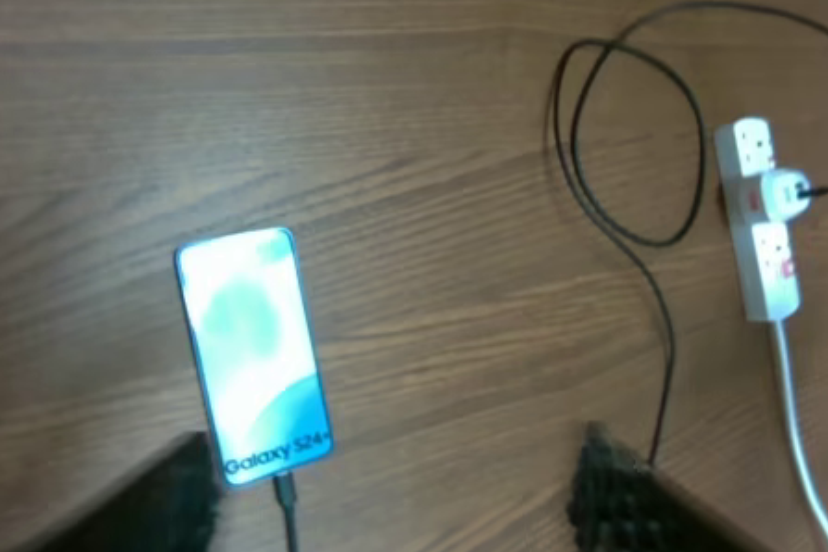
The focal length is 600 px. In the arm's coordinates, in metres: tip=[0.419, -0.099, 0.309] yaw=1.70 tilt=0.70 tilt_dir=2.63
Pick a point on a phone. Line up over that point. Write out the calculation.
Phone: at (238, 269)
Where the gripper would land: (173, 342)
Gap right in the picture ≈ 0.036 m
Gap up in the picture ≈ 0.048 m
Picture right, in the arm's axes = (cos(yaw), sin(yaw)) = (cos(1.70), sin(1.70)) = (-0.129, 0.992)
Picture up, in the arm's axes = (-sin(yaw), cos(yaw)) = (-0.992, -0.129)
Move = gap right × picture right + gap up × picture up = 0.036 × (-0.129, 0.992) + 0.048 × (-0.992, -0.129) = (-0.052, 0.030) m
Target = tip + move = (0.419, -0.099) + (-0.052, 0.030) = (0.367, -0.069) m
Length of the move = √((-0.052)² + 0.030²) = 0.060 m
Lined up before moving (within 0.02 m)? 0.060 ≥ 0.02, so no
